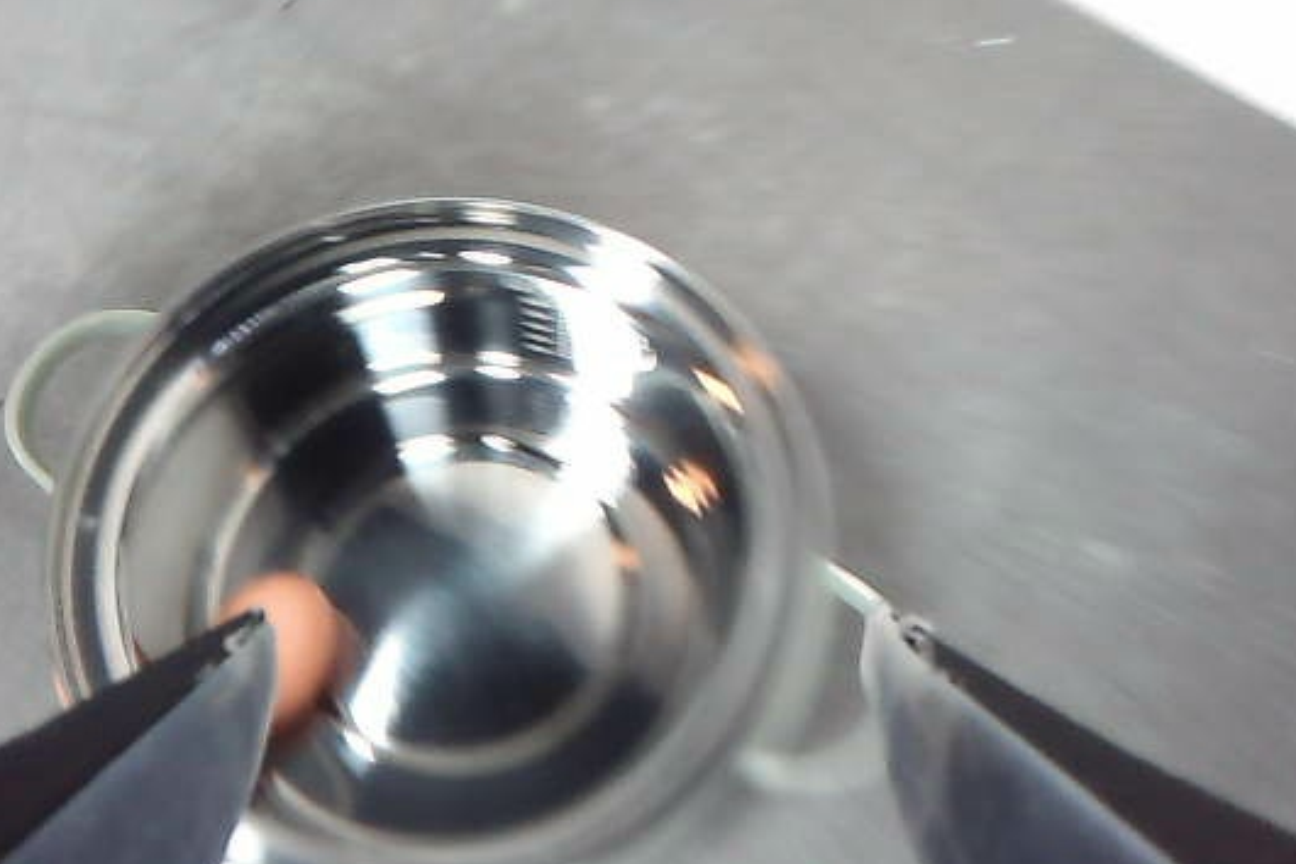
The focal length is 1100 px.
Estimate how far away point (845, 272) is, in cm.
52.9
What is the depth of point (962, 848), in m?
0.108
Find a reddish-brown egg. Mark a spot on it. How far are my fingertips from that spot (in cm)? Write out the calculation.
Where the fingertips would meet: at (599, 690), depth ≈ 12.3 cm
Reddish-brown egg: at (298, 652), depth ≈ 38.2 cm
Ahead = object depth − fingertip depth = 38.2 − 12.3 = 25.9 cm
Right of the fingertips ≈ -10.2 cm
Down from the fingertips ≈ 4.9 cm
Distance = √(ahead² + right² + down²) = √(25.9² + (-10.2)² + 4.9²) = 28.3 cm
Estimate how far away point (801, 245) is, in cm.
53.4
